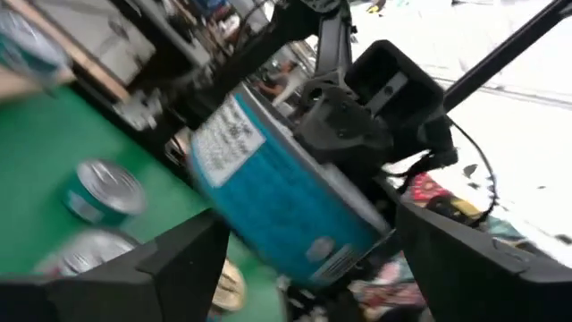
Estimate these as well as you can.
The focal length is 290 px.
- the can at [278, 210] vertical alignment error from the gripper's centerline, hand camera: up: 1.2 cm
